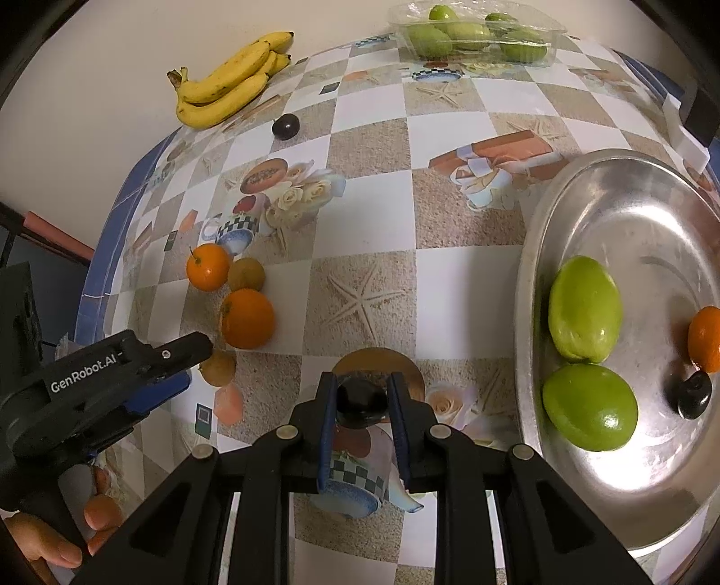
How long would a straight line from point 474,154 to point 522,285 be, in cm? approx 11.1 centimeters
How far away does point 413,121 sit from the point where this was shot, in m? Depth: 0.177 meters.
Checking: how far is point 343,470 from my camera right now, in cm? The depth is 13.1 centimeters.
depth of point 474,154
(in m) Point 474,154 sits about 0.153 meters away.
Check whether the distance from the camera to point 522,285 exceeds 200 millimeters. No.
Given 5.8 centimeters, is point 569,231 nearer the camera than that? No.
